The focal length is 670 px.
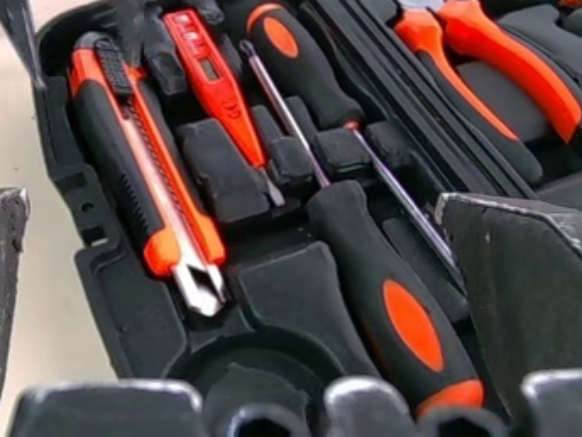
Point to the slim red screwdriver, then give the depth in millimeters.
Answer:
(212, 80), 292 millimeters

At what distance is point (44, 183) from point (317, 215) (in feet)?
0.400

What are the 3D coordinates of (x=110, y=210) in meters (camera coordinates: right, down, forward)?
(-0.066, -0.003, 0.241)

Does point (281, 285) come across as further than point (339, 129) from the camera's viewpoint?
No

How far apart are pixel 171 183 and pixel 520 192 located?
128 mm

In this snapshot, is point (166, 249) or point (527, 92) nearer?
point (166, 249)

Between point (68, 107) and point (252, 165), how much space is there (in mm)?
86

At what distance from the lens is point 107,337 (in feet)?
0.698

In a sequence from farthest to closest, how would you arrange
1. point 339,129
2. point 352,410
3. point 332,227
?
point 339,129 > point 332,227 > point 352,410

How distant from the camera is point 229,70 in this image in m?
0.309

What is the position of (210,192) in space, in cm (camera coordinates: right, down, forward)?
(-3.1, -1.0, 25.5)

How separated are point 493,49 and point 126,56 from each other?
0.162 metres

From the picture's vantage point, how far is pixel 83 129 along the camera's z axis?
0.881 feet

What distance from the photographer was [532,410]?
54mm

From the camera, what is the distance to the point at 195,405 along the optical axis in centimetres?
5.0

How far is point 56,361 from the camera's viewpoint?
9.20 inches

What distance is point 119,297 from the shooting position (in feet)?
0.731

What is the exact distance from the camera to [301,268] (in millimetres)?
234
